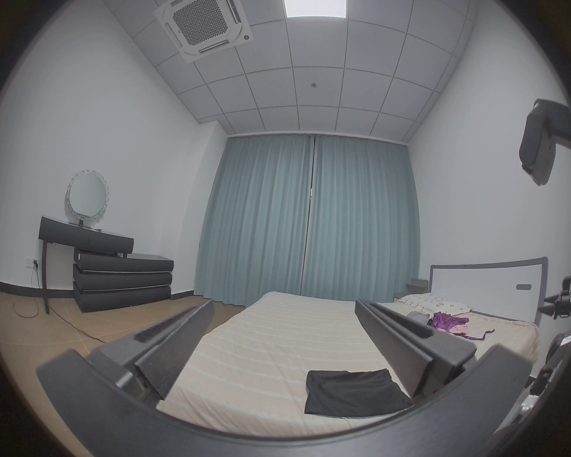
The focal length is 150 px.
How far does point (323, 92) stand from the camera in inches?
61.81

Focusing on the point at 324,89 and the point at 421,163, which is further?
the point at 421,163

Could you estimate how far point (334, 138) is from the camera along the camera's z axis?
2311mm

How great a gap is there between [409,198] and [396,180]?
13.46 inches

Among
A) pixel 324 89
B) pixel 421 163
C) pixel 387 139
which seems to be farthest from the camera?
pixel 387 139

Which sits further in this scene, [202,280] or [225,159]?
[225,159]

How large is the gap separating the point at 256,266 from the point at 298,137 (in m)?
2.200

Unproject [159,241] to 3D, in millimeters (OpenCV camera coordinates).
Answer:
(-1810, 183, 1856)

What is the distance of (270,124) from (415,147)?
243.9 centimetres

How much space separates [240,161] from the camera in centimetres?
248.0

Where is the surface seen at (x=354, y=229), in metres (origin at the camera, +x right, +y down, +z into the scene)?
(0.939, 0.014, 1.989)

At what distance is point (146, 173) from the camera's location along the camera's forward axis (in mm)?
1523

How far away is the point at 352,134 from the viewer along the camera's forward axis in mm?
2229

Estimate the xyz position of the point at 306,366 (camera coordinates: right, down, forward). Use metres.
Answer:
(0.084, 0.528, 0.463)

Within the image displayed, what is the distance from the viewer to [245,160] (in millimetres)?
2469

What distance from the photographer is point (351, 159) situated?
86.35 inches

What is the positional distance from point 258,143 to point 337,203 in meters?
1.711

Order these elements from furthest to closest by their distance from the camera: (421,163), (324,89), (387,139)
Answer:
1. (387,139)
2. (421,163)
3. (324,89)

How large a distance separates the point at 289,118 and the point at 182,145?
176.8 centimetres

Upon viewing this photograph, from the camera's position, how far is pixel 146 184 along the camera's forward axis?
1.553 meters

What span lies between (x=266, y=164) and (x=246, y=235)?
3.821 feet

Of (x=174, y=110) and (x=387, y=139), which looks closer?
(x=174, y=110)

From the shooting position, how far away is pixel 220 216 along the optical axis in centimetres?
232.6
